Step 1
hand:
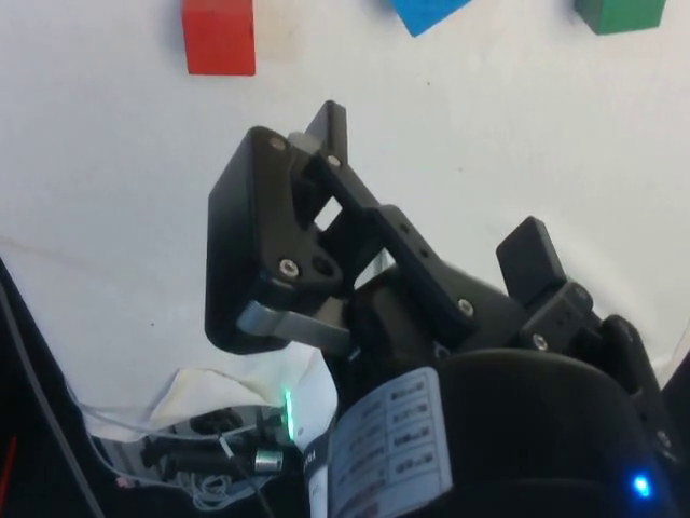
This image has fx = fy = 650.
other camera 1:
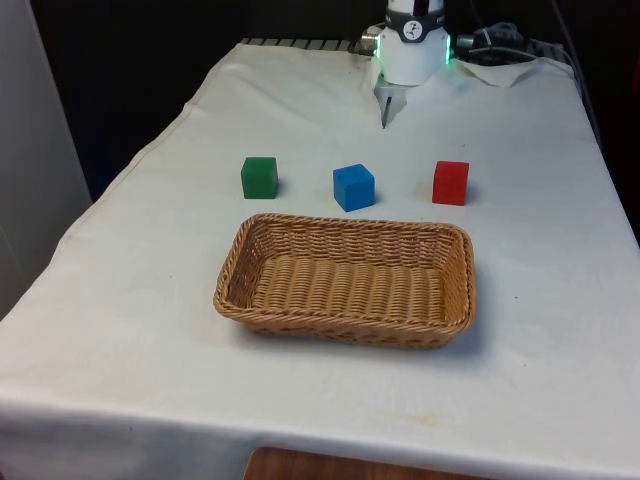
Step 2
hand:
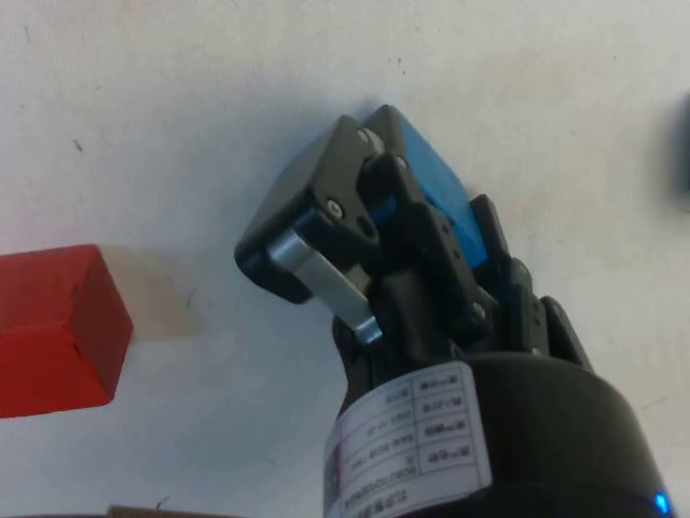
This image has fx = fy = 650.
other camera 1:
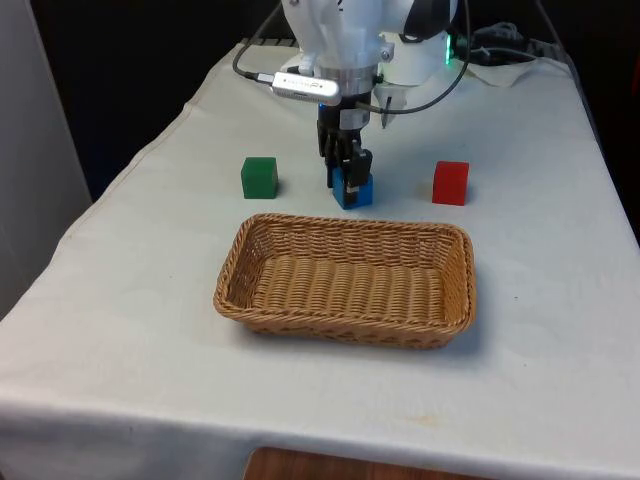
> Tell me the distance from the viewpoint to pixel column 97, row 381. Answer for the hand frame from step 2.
26.6 cm
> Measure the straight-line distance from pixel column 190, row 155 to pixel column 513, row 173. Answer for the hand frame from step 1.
31.1 cm
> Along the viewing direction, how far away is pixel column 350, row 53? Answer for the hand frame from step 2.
23.8 cm
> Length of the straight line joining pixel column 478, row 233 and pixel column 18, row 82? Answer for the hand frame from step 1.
45.1 cm
